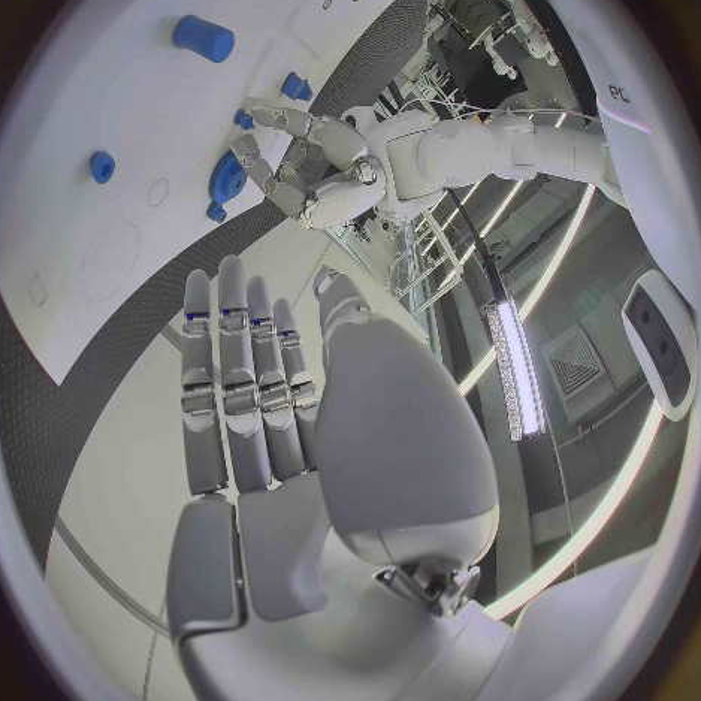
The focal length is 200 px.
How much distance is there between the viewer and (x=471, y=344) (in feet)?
7.15

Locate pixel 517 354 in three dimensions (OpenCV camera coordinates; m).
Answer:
(0.522, 0.012, 0.505)

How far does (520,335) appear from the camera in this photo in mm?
508

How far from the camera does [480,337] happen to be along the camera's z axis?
2098 mm

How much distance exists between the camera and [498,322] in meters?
0.57

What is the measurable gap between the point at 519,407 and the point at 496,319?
0.24m

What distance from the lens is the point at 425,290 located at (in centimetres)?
263.6

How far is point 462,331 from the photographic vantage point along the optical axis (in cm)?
230.6

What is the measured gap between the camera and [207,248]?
26.2cm

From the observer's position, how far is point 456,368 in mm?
2169

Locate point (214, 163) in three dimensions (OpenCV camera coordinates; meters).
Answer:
(-0.145, -0.162, 0.151)

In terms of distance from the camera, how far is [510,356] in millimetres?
519

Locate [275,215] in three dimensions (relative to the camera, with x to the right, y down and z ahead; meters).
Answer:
(-0.210, -0.307, 0.501)
